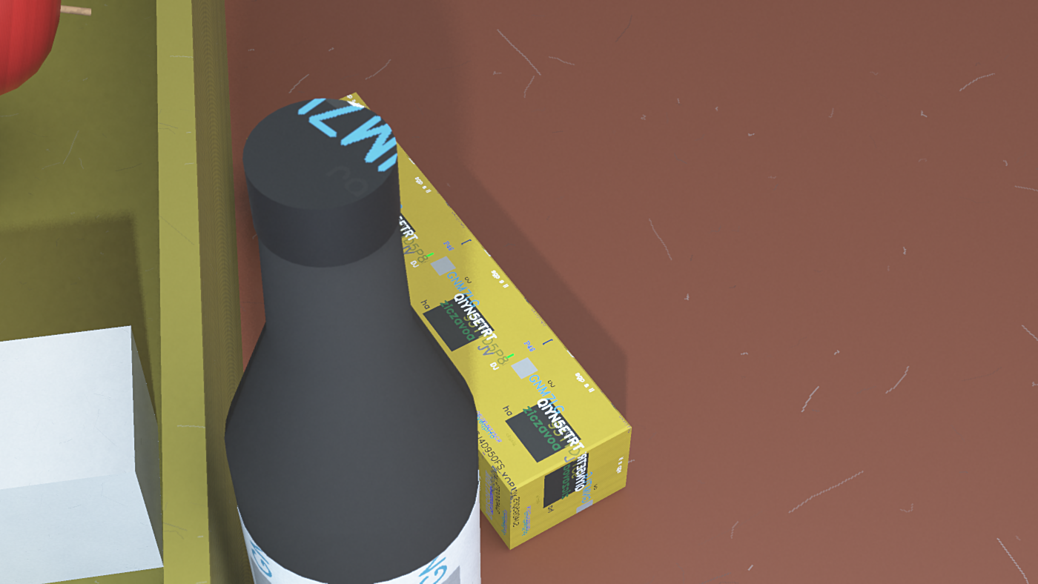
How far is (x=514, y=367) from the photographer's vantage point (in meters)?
0.54

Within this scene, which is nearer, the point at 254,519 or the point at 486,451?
the point at 254,519

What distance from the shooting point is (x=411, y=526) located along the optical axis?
0.39 metres

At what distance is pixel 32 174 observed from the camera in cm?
63.7

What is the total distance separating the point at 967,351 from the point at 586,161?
0.16 m

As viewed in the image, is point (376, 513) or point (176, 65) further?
point (176, 65)

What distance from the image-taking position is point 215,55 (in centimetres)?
61.0

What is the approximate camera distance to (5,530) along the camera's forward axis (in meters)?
0.50

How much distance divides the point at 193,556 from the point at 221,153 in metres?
0.22

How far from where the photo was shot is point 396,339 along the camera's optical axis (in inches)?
14.24

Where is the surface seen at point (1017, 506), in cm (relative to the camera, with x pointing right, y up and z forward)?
(16.2, -7.0, 55.2)

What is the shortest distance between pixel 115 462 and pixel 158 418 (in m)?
0.08

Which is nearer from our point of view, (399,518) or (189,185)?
(399,518)

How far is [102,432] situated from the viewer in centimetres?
49.7

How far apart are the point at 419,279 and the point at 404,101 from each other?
0.414 ft

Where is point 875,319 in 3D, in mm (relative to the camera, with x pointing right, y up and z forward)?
(127, -10, 601)

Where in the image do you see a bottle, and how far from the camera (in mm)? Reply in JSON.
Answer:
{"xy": [345, 373], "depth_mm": 360}

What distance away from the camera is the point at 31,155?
2.110 feet
